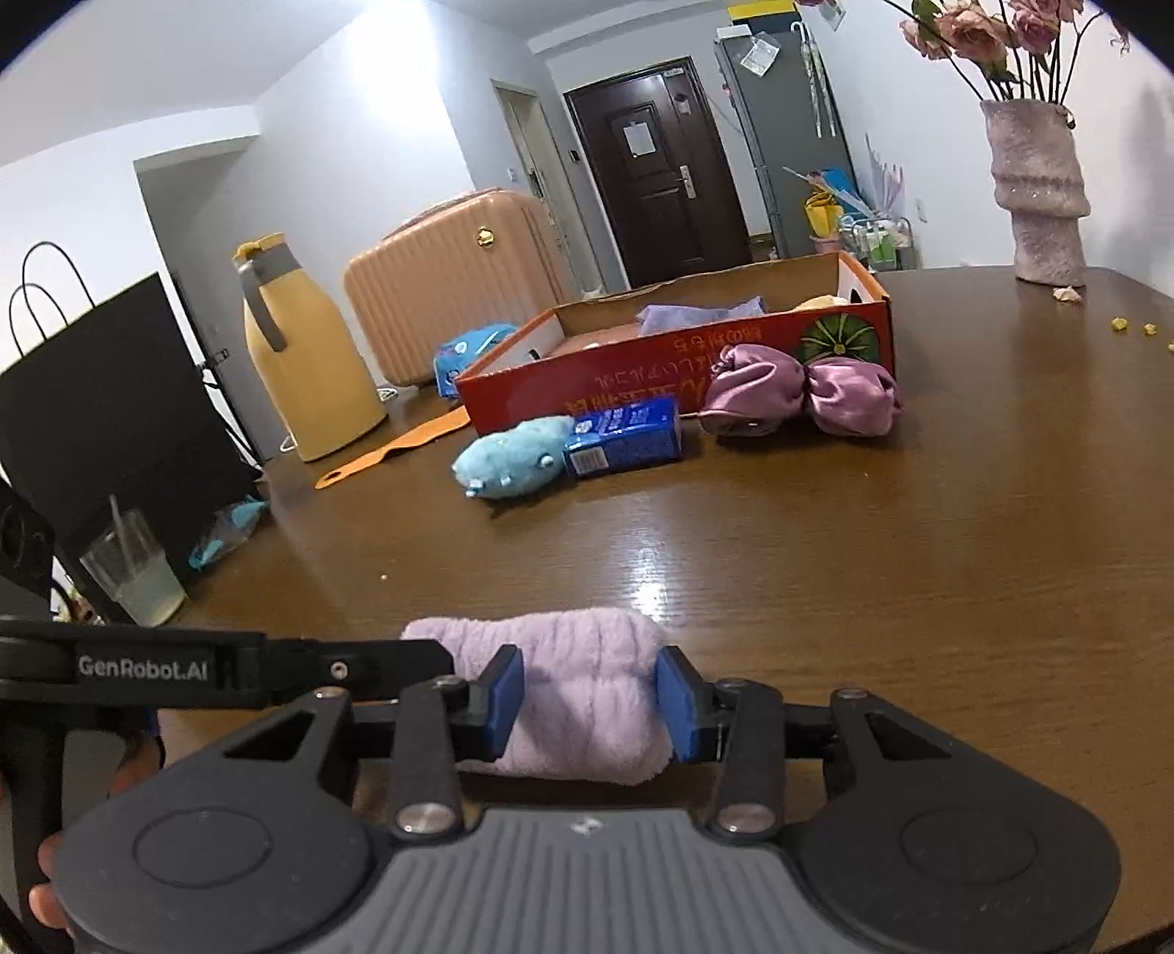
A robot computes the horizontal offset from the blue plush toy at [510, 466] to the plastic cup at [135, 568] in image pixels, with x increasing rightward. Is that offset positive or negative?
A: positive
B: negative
B

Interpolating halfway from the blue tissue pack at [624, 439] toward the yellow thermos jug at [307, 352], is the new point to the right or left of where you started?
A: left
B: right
A

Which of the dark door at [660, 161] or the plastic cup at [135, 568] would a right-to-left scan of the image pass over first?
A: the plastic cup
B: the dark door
B

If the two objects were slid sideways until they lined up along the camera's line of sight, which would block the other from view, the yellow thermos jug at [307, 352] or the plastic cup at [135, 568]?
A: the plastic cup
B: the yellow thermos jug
A

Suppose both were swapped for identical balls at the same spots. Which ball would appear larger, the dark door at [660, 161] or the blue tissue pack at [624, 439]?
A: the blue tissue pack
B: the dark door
A

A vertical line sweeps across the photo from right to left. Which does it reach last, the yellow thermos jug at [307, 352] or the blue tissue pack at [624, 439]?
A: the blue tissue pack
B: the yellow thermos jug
B

